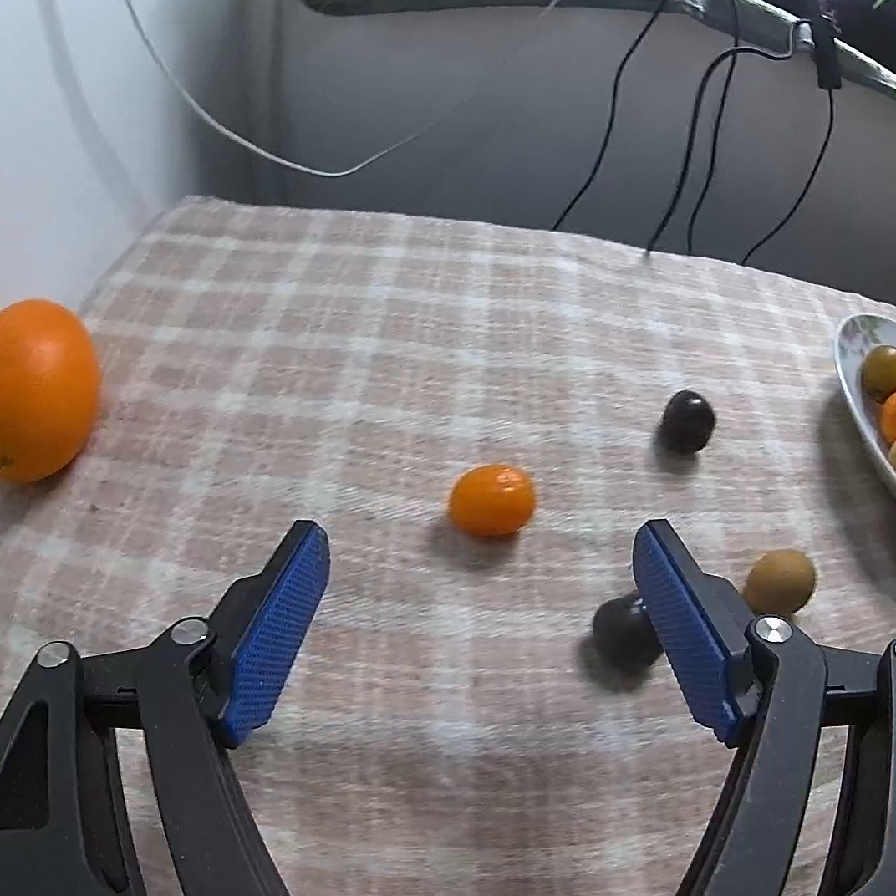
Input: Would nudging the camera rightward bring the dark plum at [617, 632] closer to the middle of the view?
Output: yes
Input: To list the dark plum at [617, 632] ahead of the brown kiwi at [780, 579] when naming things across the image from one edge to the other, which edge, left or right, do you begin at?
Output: left
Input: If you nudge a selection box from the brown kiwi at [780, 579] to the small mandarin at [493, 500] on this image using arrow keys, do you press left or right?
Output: left
